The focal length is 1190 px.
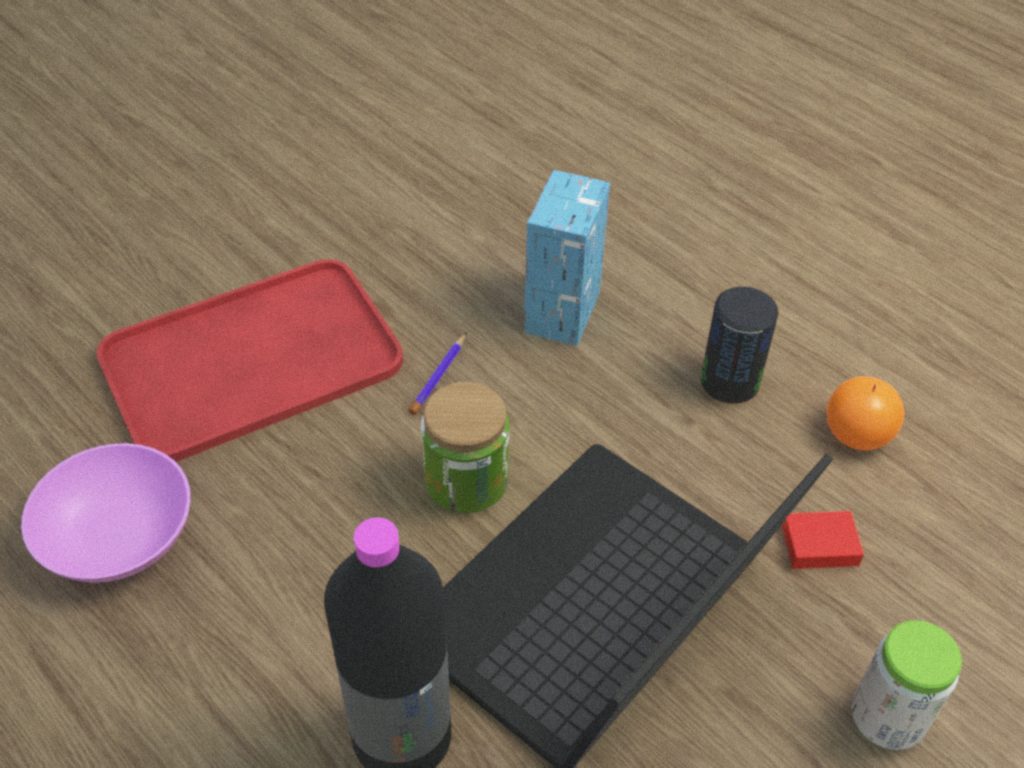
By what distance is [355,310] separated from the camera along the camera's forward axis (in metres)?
1.392

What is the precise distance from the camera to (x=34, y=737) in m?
1.047

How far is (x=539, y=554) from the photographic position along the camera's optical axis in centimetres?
116.4

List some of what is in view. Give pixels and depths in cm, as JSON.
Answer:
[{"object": "tray", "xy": [247, 358], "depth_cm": 134.0}, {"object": "box", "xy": [822, 540], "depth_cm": 116.7}]

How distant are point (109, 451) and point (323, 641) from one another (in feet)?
0.987

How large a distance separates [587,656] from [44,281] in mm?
799

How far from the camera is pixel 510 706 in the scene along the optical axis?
1.059 meters

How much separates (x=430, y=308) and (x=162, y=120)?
20.55 inches

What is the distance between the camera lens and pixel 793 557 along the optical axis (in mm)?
1164

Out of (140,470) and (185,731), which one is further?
(140,470)

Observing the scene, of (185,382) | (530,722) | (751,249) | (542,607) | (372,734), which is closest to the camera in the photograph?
(372,734)

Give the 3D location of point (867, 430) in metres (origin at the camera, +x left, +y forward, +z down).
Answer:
(-0.364, 1.221, 0.048)

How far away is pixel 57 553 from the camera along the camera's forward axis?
1.153m

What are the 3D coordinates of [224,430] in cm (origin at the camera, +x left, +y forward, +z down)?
(30.3, 125.8, 4.9)

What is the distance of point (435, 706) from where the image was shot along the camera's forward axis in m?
0.954

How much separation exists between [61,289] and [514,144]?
0.608 metres

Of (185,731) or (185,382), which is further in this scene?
(185,382)

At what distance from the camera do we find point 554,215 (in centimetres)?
125.6
